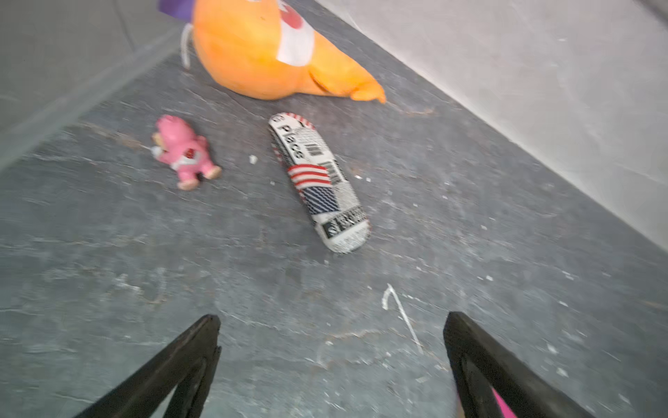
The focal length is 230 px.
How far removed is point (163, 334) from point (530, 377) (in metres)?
0.222

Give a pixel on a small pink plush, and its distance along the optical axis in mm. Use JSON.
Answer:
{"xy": [184, 154], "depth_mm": 205}

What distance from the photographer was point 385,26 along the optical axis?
419mm

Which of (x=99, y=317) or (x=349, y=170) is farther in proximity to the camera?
(x=349, y=170)

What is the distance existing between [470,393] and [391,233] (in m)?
0.200

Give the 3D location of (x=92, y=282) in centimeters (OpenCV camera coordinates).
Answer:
(-18.2, 5.8, 17.7)

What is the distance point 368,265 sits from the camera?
25.4 centimetres

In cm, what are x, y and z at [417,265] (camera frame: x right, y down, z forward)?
(9.9, 7.2, 27.3)

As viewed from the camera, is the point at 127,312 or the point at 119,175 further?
the point at 119,175

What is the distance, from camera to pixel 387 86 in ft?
1.267

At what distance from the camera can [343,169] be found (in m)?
0.293

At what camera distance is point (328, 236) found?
22.3 centimetres

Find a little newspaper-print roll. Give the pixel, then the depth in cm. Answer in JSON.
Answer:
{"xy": [317, 181], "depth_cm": 23.6}

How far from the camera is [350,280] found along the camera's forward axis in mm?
241

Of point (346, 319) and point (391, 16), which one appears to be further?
point (391, 16)

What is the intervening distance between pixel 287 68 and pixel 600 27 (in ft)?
1.529

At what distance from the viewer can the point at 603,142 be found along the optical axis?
452 mm

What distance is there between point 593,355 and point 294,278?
1.342ft

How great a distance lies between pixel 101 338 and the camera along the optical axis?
167 millimetres
